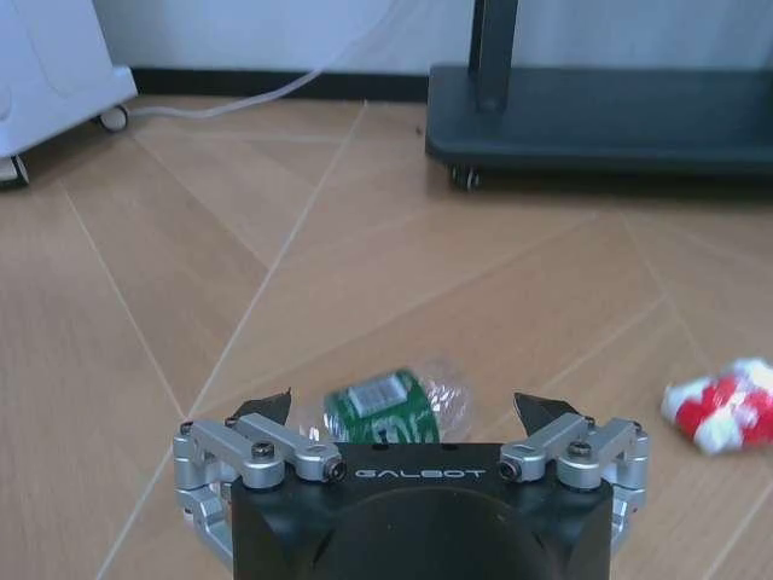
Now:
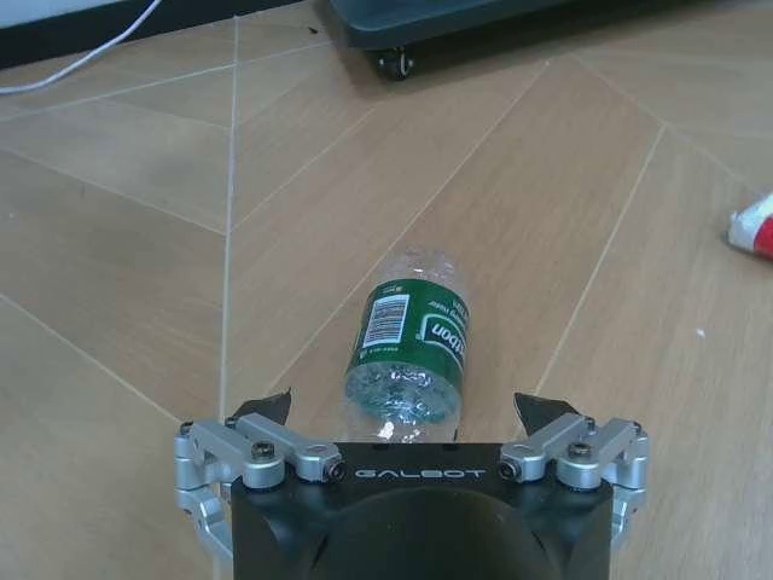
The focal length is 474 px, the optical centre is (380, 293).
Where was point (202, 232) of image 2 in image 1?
[255, 260]
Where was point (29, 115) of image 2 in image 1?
[181, 135]
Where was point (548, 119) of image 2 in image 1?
[569, 260]
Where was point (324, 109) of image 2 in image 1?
[393, 196]
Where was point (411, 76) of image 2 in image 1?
[476, 191]
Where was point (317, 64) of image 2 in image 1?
[407, 158]
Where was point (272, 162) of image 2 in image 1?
[332, 225]
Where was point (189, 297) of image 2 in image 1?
[221, 305]
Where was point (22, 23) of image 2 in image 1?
[208, 69]
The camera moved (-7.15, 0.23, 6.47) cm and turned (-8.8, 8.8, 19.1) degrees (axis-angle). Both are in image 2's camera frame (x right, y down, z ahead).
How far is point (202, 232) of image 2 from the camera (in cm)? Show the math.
Match in image 1: (255, 260)
Lens distortion: small
Without the rotation = (255, 260) rotated by (8.8, -8.8, -19.1) degrees = (155, 242)
Shift in x = 155 - 202 = -47 px
Pixels from centre = 155 - 380 = -225 px
Depth = (focal length * move right - pixels from centre * move ahead) / shift = (474 * (-7.15) - (-225) * 6.47) / (-47) = (-3389.1 - (-1455.75)) / (-47) = -1933.35 / (-47) = 41.1 cm
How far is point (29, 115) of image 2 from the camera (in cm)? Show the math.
Match in image 1: (181, 135)
Lens distortion: small
Without the rotation = (181, 135) rotated by (8.8, -8.8, -19.1) degrees = (13, 132)
Shift in y = 132 - 115 = 17 px
Pixels from centre = 132 - 293 = -161 px
Depth = (focal length * move down - pixels from centre * move ahead) / shift = (474 * 0.23 - (-161) * 6.47) / 17 = (109.02 - (-1041.67)) / 17 = 1150.69 / 17 = 67.7 cm
